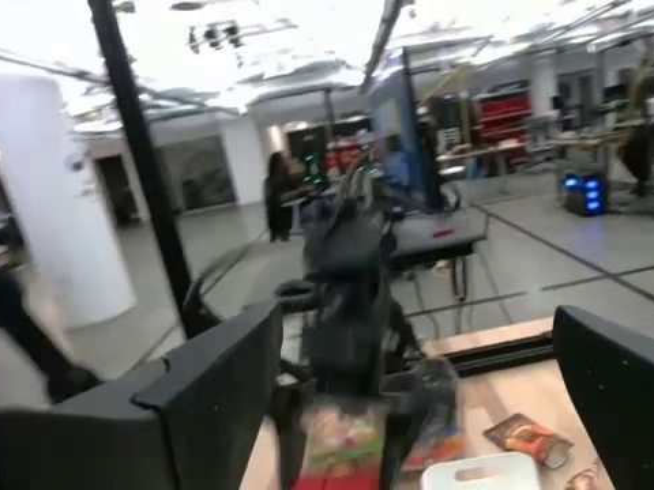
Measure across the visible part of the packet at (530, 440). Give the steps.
Real span ≈ 11.3 cm
Opposite edges: (498, 424), (565, 458)
Span in the image = √((565 - 498)² + (458 - 424)²) = 75 px
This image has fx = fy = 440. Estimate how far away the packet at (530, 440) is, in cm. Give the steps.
Distance from the camera = focal length · real span / span in the image = 440 · 11.3 / 75 = 66.3 cm
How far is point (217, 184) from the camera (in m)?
5.537
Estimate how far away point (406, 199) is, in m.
1.399
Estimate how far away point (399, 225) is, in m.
1.657
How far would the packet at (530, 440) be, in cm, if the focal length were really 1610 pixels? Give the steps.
Distance from the camera = focal length · real span / span in the image = 1610 · 11.3 / 75 = 242.6 cm
